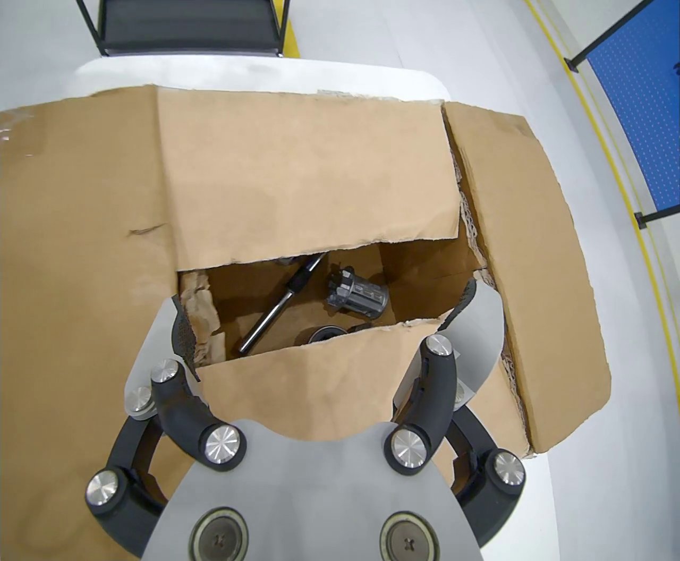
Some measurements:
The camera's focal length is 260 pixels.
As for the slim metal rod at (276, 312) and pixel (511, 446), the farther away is the slim metal rod at (276, 312).
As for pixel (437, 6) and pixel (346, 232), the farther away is pixel (437, 6).
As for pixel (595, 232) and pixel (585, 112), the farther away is pixel (585, 112).
